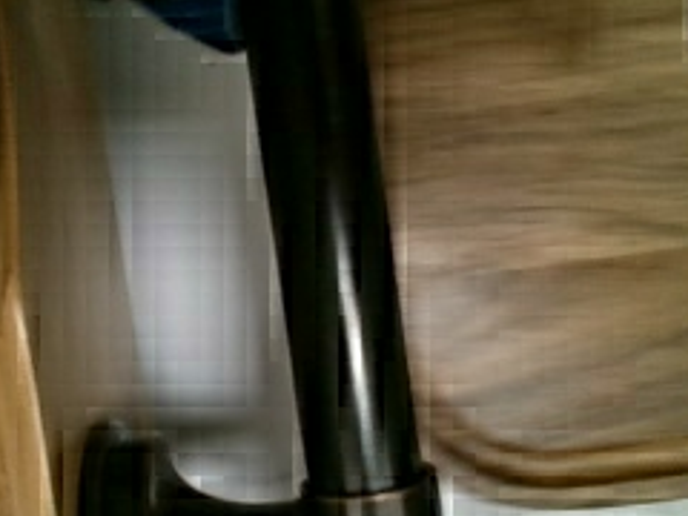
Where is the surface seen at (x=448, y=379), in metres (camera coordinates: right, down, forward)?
(0.027, 0.032, 0.232)

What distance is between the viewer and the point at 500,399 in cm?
23.4

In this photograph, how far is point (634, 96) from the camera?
233mm

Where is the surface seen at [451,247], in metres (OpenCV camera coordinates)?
(0.028, -0.003, 0.231)

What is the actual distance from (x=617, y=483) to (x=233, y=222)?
0.405ft

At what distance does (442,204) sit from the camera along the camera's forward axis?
0.756 ft

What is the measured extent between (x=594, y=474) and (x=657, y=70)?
0.348ft

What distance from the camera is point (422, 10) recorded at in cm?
22.9

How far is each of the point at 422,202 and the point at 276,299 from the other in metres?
0.048

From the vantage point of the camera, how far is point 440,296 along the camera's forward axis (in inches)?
9.10

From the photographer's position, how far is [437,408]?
232mm

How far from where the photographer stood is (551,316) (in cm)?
23.3

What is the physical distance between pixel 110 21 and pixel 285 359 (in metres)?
0.103

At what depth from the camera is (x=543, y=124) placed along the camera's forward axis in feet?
0.759

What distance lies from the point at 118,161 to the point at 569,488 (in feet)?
0.487

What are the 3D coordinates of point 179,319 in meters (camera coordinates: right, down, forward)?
(-0.045, 0.017, 0.240)

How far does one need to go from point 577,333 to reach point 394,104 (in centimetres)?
7.6

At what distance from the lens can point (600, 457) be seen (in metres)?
0.236
